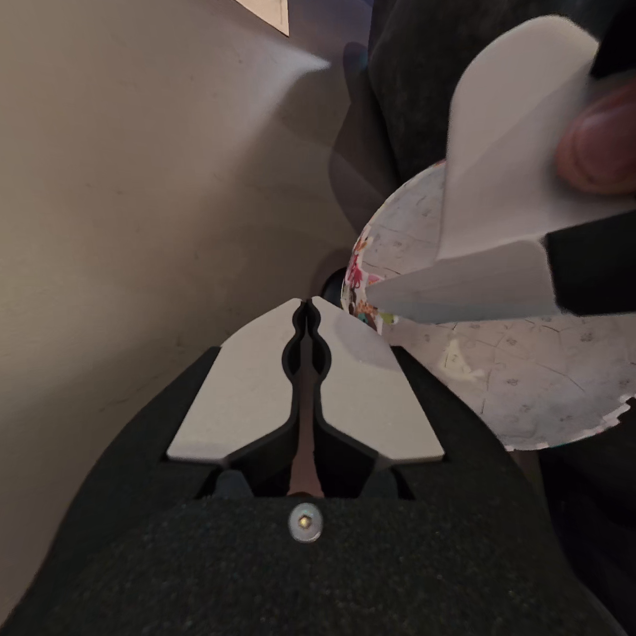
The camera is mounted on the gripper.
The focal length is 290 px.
What is the distance between the camera and the spot at column 55, row 99?
1: 23 cm 2: 99 cm 3: 48 cm 4: 11 cm
4
Can you tell how far the spot at column 462, row 252 is from the camera?
1: 4 cm 2: 7 cm
2
Need to know if the spot at column 405, row 93 is further from the camera than the spot at column 281, row 431.
1: Yes 2: No
1
Let me check the distance from the spot at column 346, row 399 to the spot at column 462, row 252.
1: 2 cm 2: 5 cm
2
